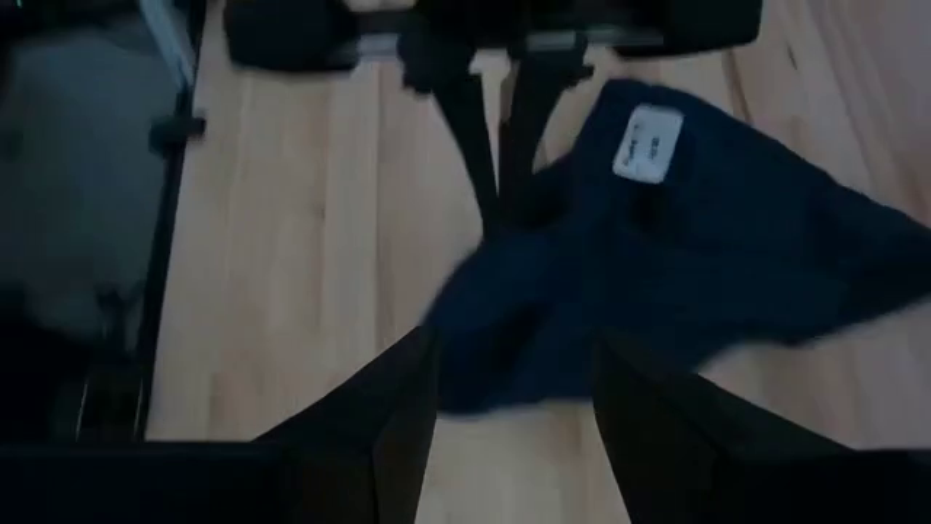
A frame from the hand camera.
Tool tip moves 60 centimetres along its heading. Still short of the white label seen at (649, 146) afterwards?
No.
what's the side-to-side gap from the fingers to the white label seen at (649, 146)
11.3 centimetres to the right, approximately.
